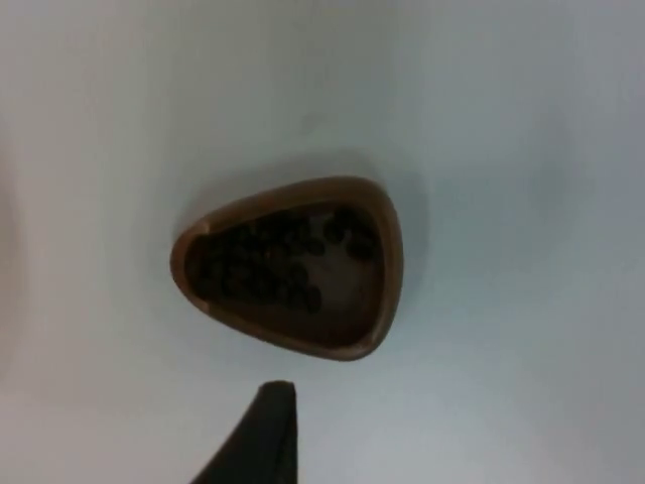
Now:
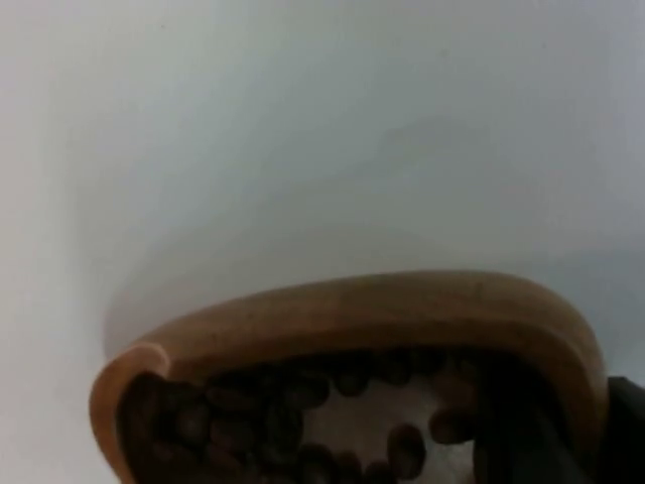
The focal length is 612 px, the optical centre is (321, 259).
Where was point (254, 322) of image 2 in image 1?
[243, 203]
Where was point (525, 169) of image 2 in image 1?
[371, 135]
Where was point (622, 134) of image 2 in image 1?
[414, 118]
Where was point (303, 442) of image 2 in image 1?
[269, 273]
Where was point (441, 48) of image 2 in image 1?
[329, 80]
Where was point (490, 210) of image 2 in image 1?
[356, 155]
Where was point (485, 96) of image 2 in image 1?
[350, 101]
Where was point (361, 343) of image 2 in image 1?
[293, 209]
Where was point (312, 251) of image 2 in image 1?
[272, 179]
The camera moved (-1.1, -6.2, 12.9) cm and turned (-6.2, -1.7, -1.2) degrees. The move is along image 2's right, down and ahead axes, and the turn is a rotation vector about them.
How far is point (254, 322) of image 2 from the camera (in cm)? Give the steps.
In image 1: (243, 203)
Lens distortion: small
With the camera's turn undone = (243, 203) rotated by (6.2, 1.7, 1.2) degrees = (262, 134)
Disparity in y = 134 - 322 = -188 px
Pixels from centre = 134 - 259 = -125 px
Depth = (focal length × move down - pixels from centre × move ahead) / disparity = (612 × (-6.2) - (-125) × 12.9) / (-188) = (-3794.4 - (-1612.5)) / (-188) = -2181.9 / (-188) = 11.6 cm
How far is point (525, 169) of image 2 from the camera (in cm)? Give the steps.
In image 1: (371, 135)
Lens distortion: small
With the camera's turn undone = (371, 135) rotated by (6.2, 1.7, 1.2) degrees = (394, 65)
Disparity in x = 394 - 525 = -131 px
Pixels from centre = 394 - 321 = 73 px
Depth = (focal length × move right - pixels from centre × move ahead) / disparity = (612 × (-1.1) - 73 × 12.9) / (-131) = (-673.2 - 941.7) / (-131) = -1614.9 / (-131) = 12.3 cm
